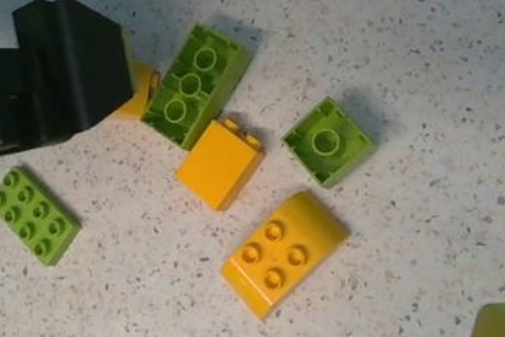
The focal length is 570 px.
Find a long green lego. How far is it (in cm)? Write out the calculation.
Position in the image: (198, 86)
Endpoints: (167, 137), (226, 38)
Apparent size = √((226 - 167)² + (137 - 38)²) = 115 px
Actual size ≈ 6.3 cm
Depth = focal length · actual size / apparent size = 570 · 6.3 / 115 = 31.2 cm
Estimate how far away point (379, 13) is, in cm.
29.4
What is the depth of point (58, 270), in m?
0.351
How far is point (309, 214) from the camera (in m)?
0.278
